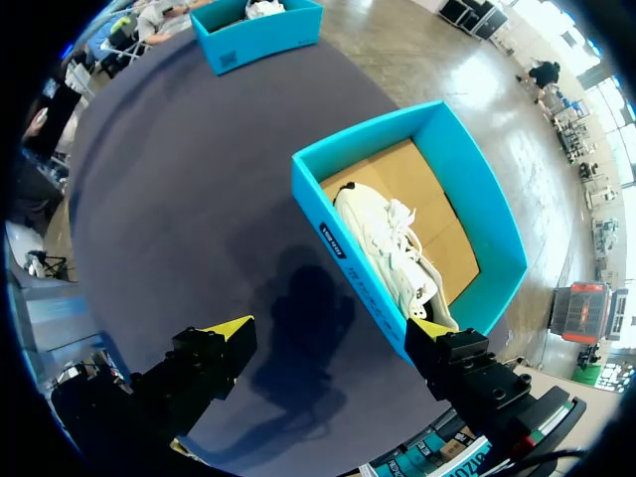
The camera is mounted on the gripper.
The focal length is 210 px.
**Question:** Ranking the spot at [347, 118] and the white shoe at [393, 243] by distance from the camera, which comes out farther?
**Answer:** the spot at [347, 118]

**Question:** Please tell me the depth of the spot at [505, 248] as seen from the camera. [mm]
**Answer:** 318 mm

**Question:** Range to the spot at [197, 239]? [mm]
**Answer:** 318 mm

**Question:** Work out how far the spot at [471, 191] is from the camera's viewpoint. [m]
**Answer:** 0.338 m

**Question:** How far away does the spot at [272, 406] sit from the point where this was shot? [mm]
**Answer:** 314 mm

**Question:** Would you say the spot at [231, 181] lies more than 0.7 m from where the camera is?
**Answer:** no

